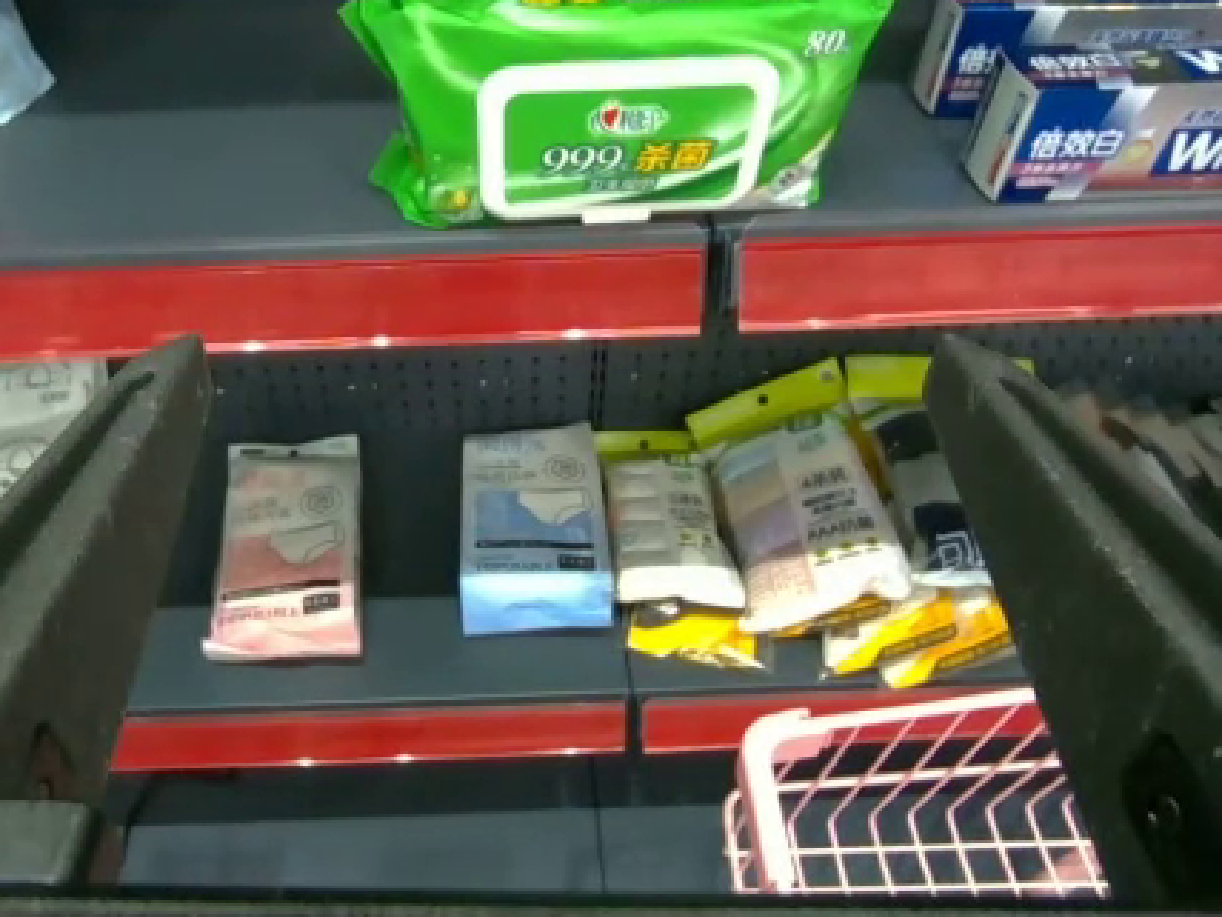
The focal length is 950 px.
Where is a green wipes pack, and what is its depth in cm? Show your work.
Location: (623, 78)
Edges: (401, 97), (859, 63)
Size in pixels = √((859 − 401)² + (97 − 63)²) = 459 px
Real size ≈ 16.8 cm
Depth = focal length × real size / size in pixels = 950 × 16.8 / 459 = 34.8 cm
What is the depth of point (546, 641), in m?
0.714
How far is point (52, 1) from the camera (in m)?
0.591
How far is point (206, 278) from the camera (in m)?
0.392
